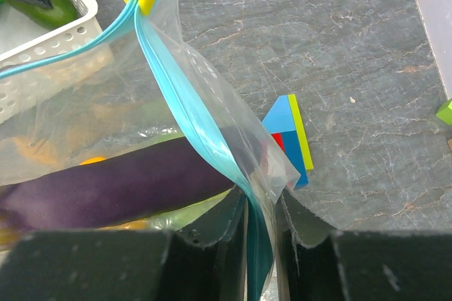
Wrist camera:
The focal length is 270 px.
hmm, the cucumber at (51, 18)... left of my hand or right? left
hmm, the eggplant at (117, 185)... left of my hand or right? left
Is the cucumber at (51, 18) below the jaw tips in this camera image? no
